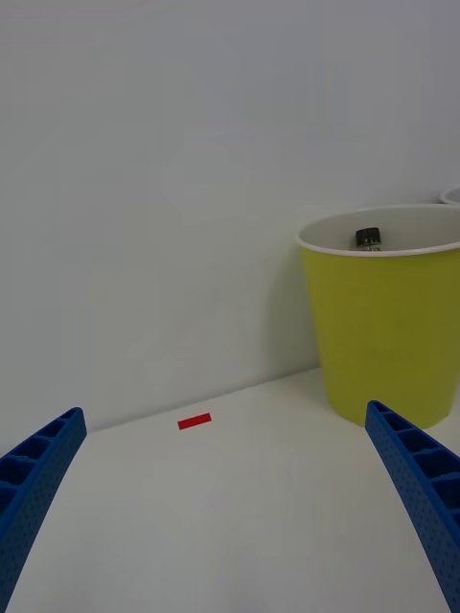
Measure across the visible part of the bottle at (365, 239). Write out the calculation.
Real size ≈ 3.0 cm
Endpoints: (356, 239), (379, 239)
Size in pixels = 379 − 356 = 23 px
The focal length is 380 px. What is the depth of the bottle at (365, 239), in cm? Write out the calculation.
Distance = focal length × real size ÷ size in pixels = 380 × 3.0 ÷ 23 = 49.6 cm
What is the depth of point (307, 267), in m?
0.424
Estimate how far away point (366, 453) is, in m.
0.425
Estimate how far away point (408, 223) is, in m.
0.496
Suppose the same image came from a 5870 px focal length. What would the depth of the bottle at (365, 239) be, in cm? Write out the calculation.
Distance = focal length × real size ÷ size in pixels = 5870 × 3.0 ÷ 23 = 765.7 cm
